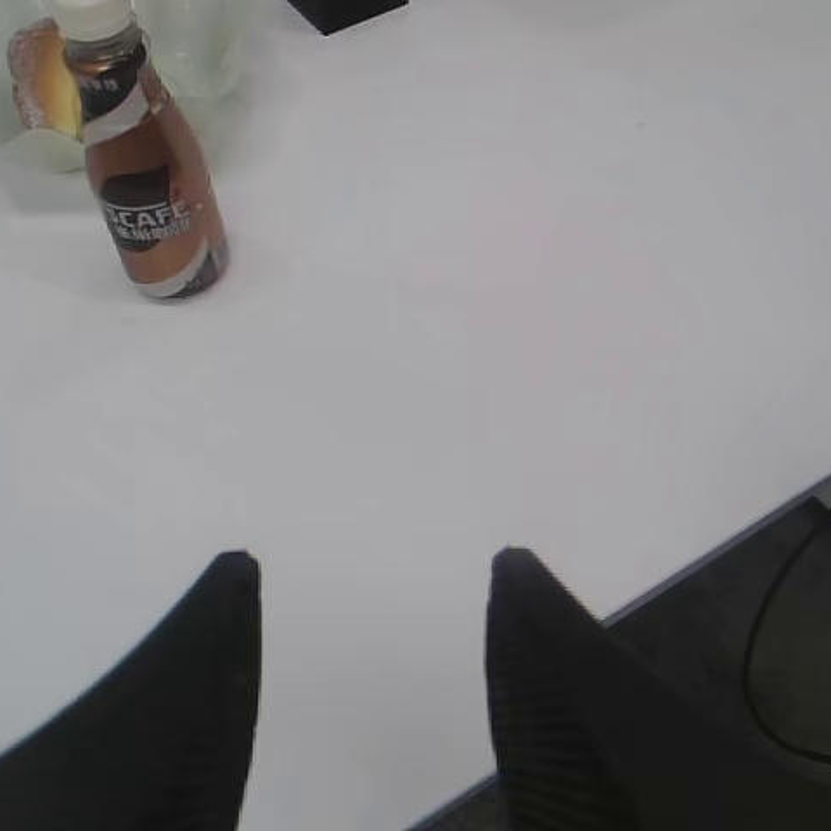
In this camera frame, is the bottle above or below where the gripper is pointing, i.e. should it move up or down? Up.
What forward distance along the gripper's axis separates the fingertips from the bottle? About 308 mm.
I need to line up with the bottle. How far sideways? Left 103 mm.
